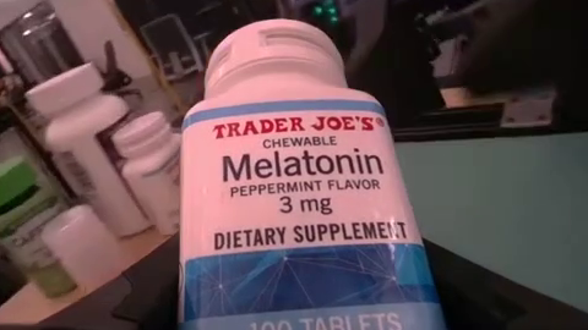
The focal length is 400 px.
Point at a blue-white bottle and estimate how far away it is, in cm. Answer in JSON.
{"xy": [306, 220], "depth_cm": 7.1}
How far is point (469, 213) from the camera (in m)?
0.399
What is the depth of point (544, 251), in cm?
33.1
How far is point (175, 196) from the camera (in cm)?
28.4
